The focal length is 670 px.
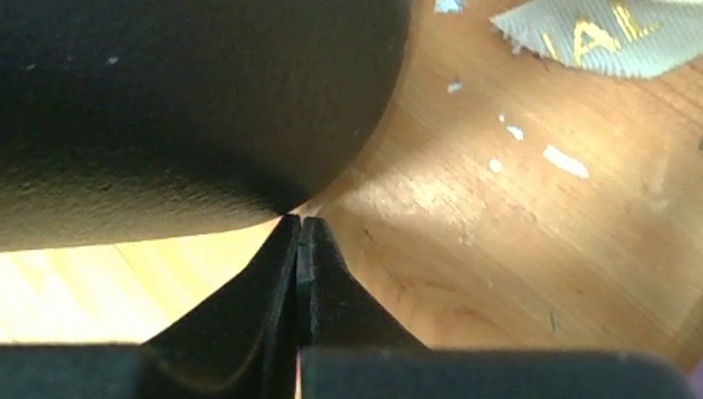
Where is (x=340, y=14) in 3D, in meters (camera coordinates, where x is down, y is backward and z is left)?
(-0.033, -0.117, 0.002)

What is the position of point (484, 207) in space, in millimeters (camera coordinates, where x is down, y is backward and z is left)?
(1, -136, -27)

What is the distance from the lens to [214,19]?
0.298ft

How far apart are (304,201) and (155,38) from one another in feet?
0.208

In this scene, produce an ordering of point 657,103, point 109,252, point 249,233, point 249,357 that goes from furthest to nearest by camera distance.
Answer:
point 109,252 > point 249,233 > point 657,103 > point 249,357

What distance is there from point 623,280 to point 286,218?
2.61 inches

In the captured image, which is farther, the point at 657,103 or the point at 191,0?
the point at 657,103

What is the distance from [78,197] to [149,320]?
94 millimetres

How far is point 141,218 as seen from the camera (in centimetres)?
10.9

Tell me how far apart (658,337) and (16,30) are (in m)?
0.114

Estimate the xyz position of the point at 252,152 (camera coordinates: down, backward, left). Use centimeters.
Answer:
(-0.8, -11.2, 1.7)

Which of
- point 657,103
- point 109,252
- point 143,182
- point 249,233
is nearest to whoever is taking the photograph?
point 143,182

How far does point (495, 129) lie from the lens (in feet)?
0.437

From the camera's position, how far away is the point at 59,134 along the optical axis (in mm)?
80

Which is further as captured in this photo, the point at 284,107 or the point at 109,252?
the point at 109,252

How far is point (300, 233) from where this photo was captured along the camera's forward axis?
5.13 inches

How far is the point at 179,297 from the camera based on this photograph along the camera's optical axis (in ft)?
0.571

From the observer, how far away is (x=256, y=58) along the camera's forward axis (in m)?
0.100

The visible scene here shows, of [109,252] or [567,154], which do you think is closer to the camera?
[567,154]

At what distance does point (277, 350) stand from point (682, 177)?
0.266 ft

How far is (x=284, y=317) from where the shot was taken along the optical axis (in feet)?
0.293

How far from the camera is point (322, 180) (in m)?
0.138
